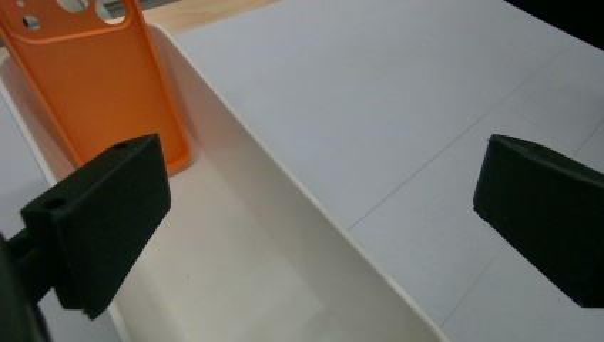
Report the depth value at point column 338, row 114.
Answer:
0.317m
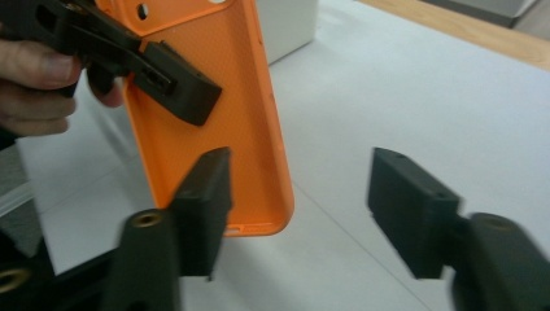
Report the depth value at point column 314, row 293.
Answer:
0.201m
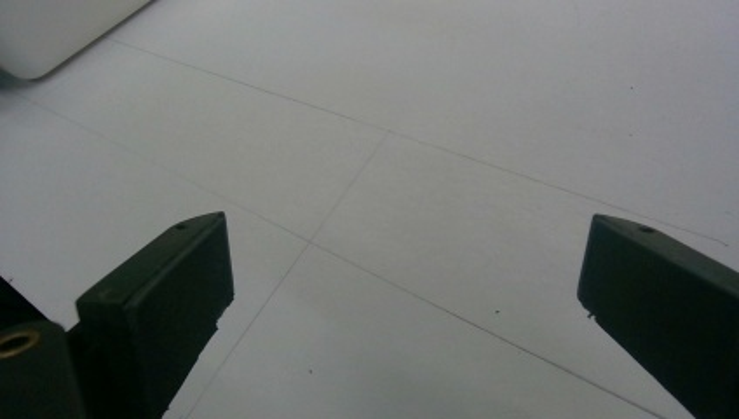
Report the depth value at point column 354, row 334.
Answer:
0.185m
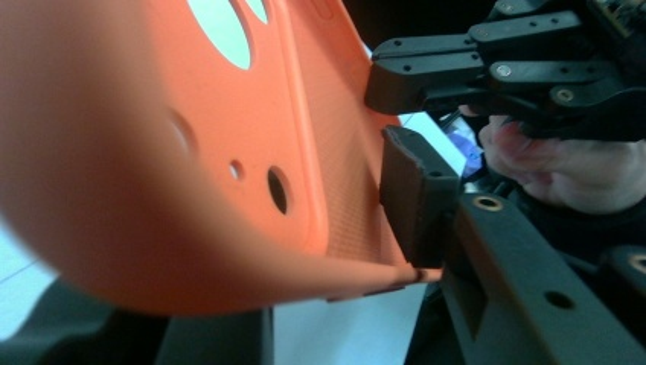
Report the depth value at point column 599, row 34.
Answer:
0.129m
